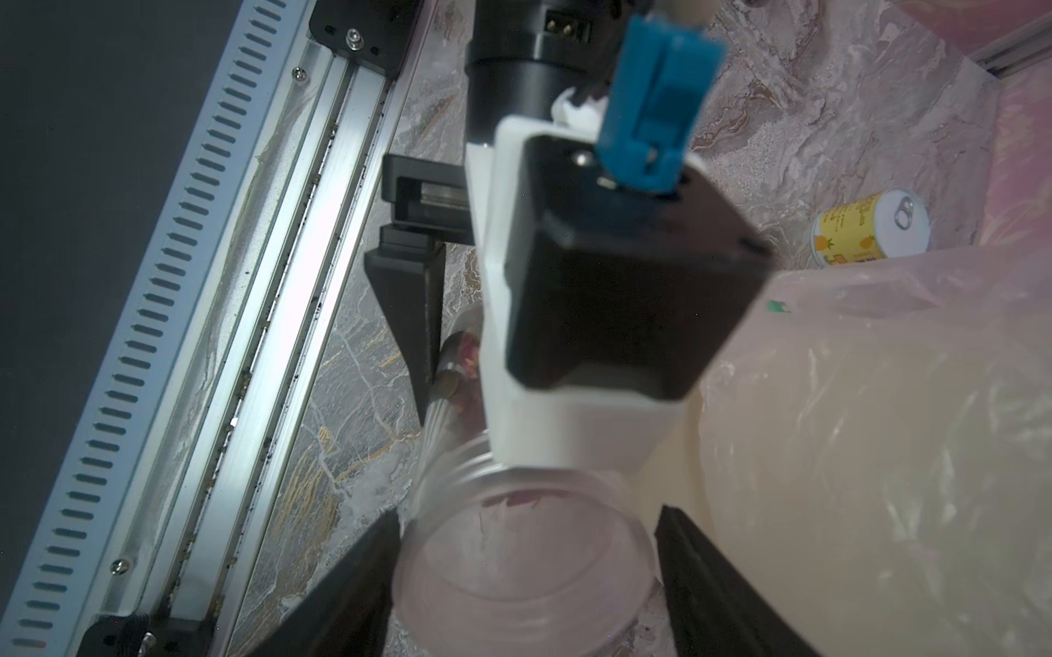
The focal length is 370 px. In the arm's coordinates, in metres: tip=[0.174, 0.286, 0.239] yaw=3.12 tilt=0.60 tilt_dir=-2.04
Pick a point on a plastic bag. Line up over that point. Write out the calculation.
Plastic bag: pixel (874, 425)
Spot straight below the gripper: (452, 405)
Offset right in the image ≈ 0.124 m
Offset up in the image ≈ 0.021 m (as if seen from straight overhead; perspective puts the point's pixel below the landing spot)
Image right, in the arm's axes = (cos(yaw), sin(yaw)) = (cos(3.12), sin(3.12)) = (-1.000, 0.022)
Image up, in the arm's axes = (-sin(yaw), cos(yaw)) = (-0.022, -1.000)
Move = offset right × image right + offset up × image up = 0.124 × (-1.000, 0.022) + 0.021 × (-0.022, -1.000) = (-0.124, -0.018) m
New position = tip + move = (0.174, 0.286) + (-0.124, -0.018) = (0.050, 0.268) m
Distance to move = √((-0.124)² + (-0.018)²) = 0.125 m
Lined up to begin with (within 0.02 m)? 0.125 ≥ 0.02, so no
